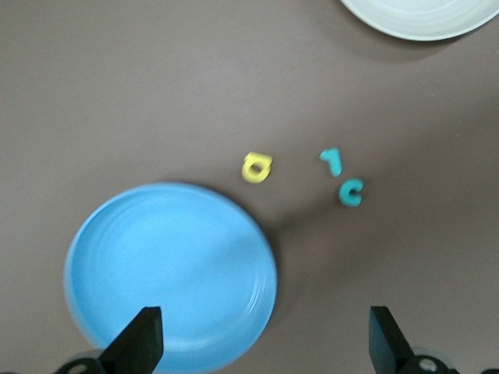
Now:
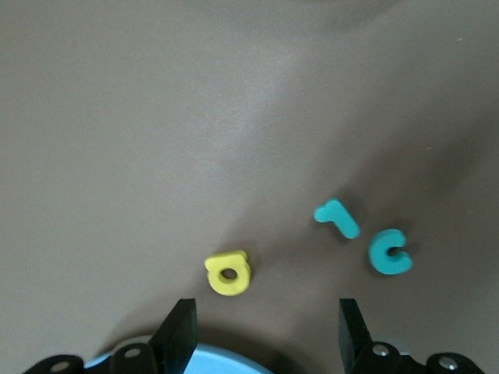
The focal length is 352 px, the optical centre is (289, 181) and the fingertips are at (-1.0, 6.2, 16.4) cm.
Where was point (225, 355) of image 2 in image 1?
[238, 211]
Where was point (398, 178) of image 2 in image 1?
[373, 153]
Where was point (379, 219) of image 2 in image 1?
[354, 171]
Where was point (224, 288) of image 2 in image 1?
[248, 176]
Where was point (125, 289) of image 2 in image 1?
[185, 152]
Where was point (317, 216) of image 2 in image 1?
[321, 155]
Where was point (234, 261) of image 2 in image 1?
[263, 162]
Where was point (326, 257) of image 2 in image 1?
[316, 181]
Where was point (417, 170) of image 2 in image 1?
[385, 153]
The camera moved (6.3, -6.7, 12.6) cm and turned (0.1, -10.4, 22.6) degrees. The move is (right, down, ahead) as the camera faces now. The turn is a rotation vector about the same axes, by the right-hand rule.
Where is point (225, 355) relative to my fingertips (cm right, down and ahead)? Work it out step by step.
Match in image 1: (238, 211)
Lens distortion: small
Corrected for the turn = (238, 211) rotated by (-0.1, 10.4, -22.6) degrees = (316, 216)
Disparity in y = 216 - 355 = -139 px
Pixels from centre = 216 - 181 = 35 px
Depth = (focal length * move down - pixels from centre * move ahead) / disparity = (352 * (-6.7) - 35 * 12.6) / (-139) = (-2358.4 - 441) / (-139) = -2799.4 / (-139) = 20.1 cm
Right of the camera = (x - centre x) * depth / focal length = (225 - 289) * 20.1 / 352 = -3.7 cm
Down from the camera = (y - centre y) * depth / focal length = (355 - 181) * 20.1 / 352 = 9.9 cm
From the fingertips = (right, down, depth) - fingertips = (-3.7, 9.9, 20.1) - (-1.0, 6.2, 16.4) = (-2.7, 3.7, 3.7) cm
Between the fingers? no
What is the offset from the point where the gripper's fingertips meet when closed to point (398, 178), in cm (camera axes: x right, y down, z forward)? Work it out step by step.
Match in image 1: (373, 153)
Lens distortion: small
Corrected for the turn = (373, 153) rotated by (-0.1, 10.4, -22.6) degrees = (424, 107)
Disparity in y = 107 - 178 = -71 px
Pixels from centre = 107 - 181 = -74 px
Depth = (focal length * move down - pixels from centre * move ahead) / disparity = (352 * (-6.7) - (-74) * 12.6) / (-71) = (-2358.4 - (-932.4)) / (-71) = -1426 / (-71) = 20.1 cm
Right of the camera = (x - centre x) * depth / focal length = (398 - 289) * 20.1 / 352 = 6.2 cm
Down from the camera = (y - centre y) * depth / focal length = (178 - 181) * 20.1 / 352 = -0.2 cm
From the fingertips = (right, down, depth) - fingertips = (6.2, -0.2, 20.1) - (-1.0, 6.2, 16.4) = (7.2, -6.4, 3.7) cm
Between the fingers? no
